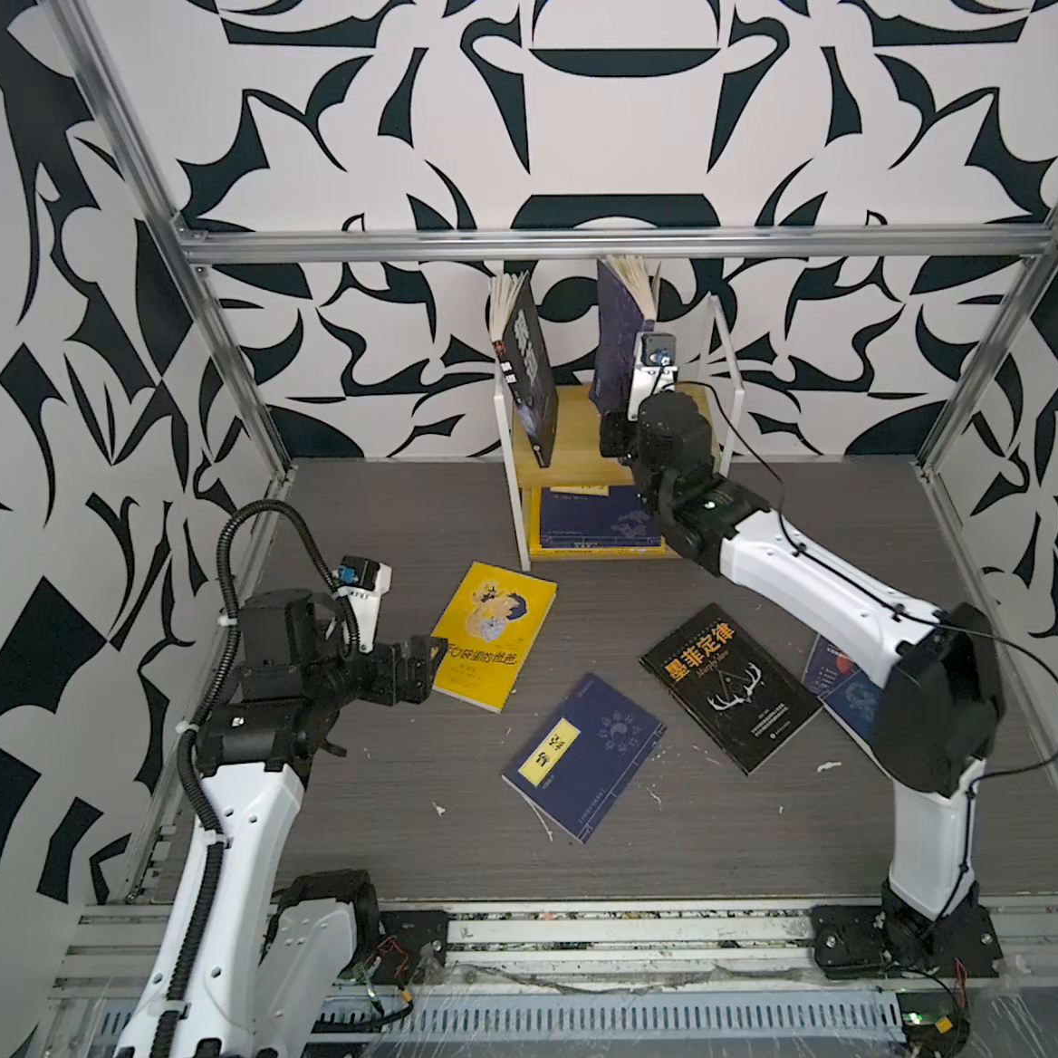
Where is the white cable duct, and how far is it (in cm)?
(809, 1016), 71.6 cm
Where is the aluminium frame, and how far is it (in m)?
(206, 247), 0.951 m
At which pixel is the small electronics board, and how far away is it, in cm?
(936, 1027), 71.3 cm
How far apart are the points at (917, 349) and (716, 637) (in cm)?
59.1
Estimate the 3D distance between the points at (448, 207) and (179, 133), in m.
0.337
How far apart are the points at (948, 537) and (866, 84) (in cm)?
72.3
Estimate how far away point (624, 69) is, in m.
0.807
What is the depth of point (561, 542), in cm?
105.7
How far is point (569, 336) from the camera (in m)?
1.082
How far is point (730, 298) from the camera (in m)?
1.052
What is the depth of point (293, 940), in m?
0.582
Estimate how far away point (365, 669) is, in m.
0.677
